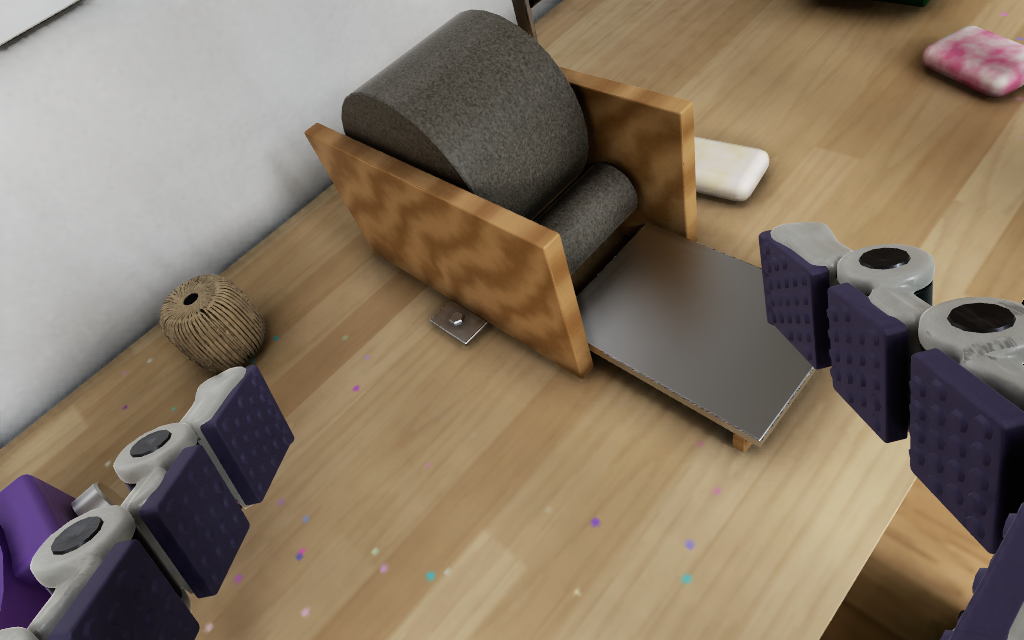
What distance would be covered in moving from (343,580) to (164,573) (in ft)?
1.222

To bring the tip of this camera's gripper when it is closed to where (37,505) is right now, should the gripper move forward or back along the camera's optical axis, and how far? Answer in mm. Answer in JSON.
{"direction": "forward", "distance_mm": 176}

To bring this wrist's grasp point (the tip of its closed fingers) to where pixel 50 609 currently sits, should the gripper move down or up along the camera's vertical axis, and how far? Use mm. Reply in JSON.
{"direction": "down", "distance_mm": 37}

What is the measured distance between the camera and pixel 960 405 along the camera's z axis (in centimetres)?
8.2

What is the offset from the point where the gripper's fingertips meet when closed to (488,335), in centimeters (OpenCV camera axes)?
(-2.0, 0.9, 40.9)

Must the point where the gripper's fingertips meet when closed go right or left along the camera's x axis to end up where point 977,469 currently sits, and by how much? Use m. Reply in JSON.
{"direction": "right", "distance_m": 0.060}

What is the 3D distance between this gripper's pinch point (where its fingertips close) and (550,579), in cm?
31.6

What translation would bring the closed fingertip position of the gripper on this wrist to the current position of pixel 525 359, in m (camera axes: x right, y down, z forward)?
(0.011, 0.028, 0.383)

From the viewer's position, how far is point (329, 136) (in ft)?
1.757

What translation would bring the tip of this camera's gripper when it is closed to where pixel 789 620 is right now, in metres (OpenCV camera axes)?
(0.161, 0.169, 0.222)

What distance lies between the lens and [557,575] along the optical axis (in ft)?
1.374

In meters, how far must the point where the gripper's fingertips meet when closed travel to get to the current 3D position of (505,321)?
0.383

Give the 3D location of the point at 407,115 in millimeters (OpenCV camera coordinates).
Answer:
(-72, -141, 445)

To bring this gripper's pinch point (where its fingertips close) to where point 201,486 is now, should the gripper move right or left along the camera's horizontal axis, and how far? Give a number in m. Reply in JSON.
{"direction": "left", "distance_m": 0.058}

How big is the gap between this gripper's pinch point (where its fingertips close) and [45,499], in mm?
315

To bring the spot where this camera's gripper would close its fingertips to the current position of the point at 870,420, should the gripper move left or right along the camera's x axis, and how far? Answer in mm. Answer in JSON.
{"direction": "right", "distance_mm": 60}

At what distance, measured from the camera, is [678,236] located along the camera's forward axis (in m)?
0.535

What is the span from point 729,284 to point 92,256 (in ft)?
1.904

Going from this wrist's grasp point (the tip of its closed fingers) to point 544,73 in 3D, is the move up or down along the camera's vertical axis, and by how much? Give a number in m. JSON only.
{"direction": "up", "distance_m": 0.189}

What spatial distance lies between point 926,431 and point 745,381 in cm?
36.1
